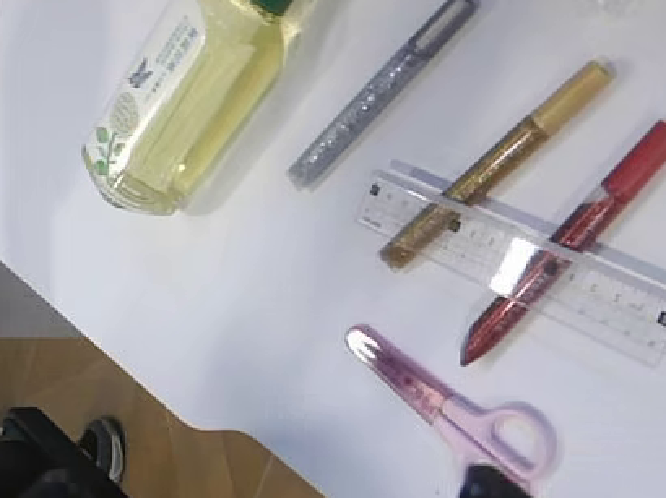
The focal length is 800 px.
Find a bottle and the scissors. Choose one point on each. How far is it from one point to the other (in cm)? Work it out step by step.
Bottle: pixel (210, 62), depth ~ 43.5 cm
Scissors: pixel (470, 427), depth ~ 37.7 cm
Offset across the image ~ 23.0 cm
Depth offset = 43.5 - 37.7 = 5.8 cm
Total distance = sqrt(offset across the image**2 + depth offset**2) = sqrt(23.0**2 + 5.8**2) = 23.7 cm
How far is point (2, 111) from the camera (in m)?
0.702
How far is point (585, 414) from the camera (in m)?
0.344
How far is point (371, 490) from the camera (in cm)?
42.2
